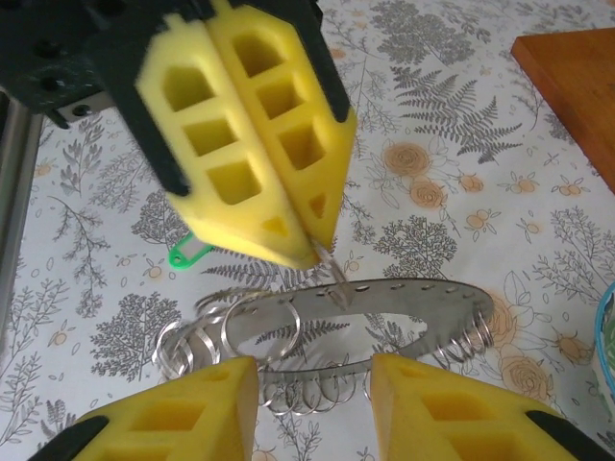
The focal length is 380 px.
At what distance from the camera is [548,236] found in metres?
0.278

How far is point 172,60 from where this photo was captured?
0.269 feet

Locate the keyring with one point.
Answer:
(413, 298)

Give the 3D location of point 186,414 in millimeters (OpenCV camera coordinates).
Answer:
(-24, 35, 72)

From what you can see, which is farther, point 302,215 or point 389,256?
point 389,256

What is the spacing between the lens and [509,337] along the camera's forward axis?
0.237 m

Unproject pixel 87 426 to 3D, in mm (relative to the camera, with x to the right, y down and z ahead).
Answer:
(-37, 33, 61)

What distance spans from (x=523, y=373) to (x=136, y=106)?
248 mm

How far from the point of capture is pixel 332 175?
0.094m

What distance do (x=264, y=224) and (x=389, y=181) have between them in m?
0.239

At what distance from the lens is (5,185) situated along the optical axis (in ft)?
1.066

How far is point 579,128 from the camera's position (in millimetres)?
326

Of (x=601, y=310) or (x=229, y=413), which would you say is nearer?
(x=229, y=413)

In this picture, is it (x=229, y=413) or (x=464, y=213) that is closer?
(x=229, y=413)

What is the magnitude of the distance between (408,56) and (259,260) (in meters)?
0.296

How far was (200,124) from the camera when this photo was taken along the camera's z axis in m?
0.084

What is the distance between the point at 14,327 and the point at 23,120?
0.752ft

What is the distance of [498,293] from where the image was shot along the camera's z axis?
25.4 cm
